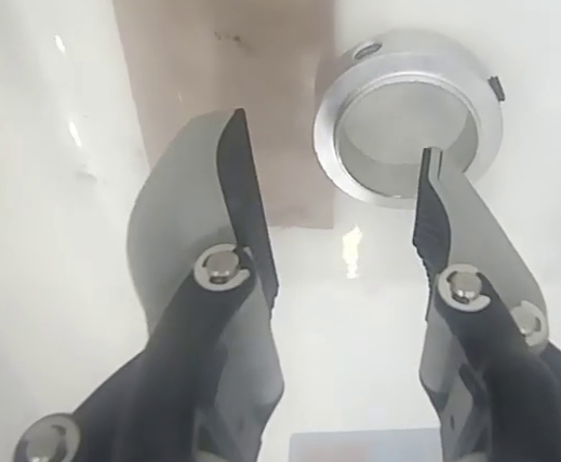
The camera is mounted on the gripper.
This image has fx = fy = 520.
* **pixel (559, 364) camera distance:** 8 centimeters
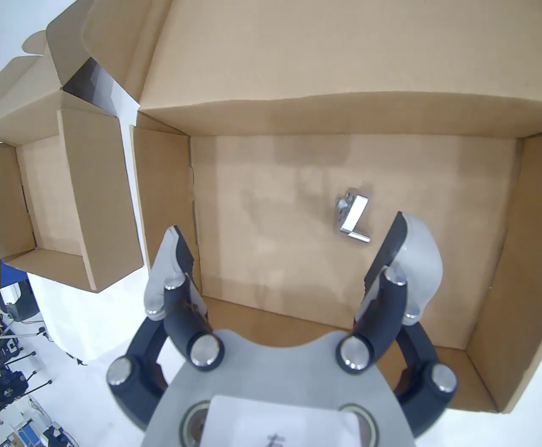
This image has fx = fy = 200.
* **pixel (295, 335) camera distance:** 21 centimeters
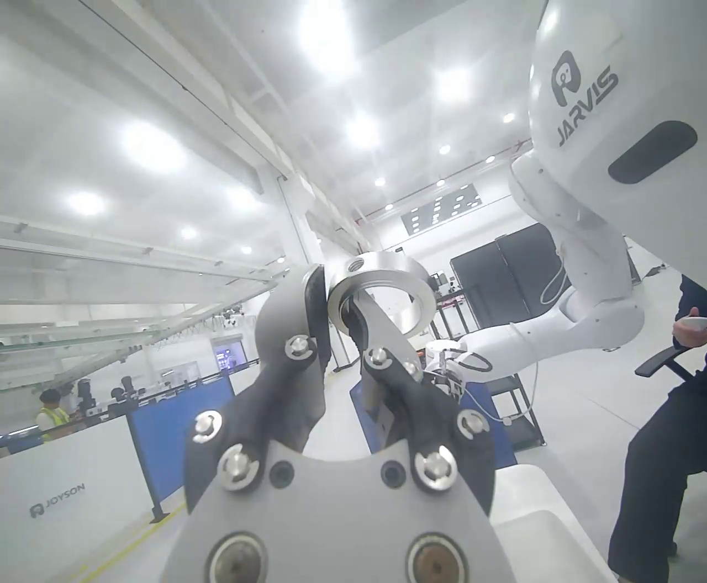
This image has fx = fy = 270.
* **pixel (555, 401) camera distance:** 191 centimeters
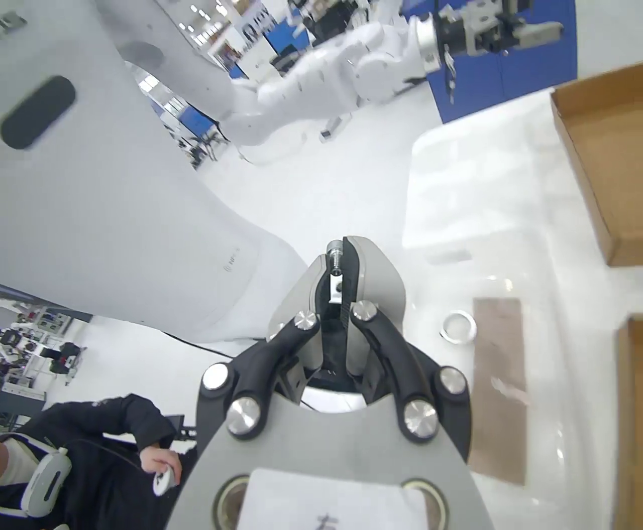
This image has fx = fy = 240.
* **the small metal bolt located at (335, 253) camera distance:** 13 centimeters
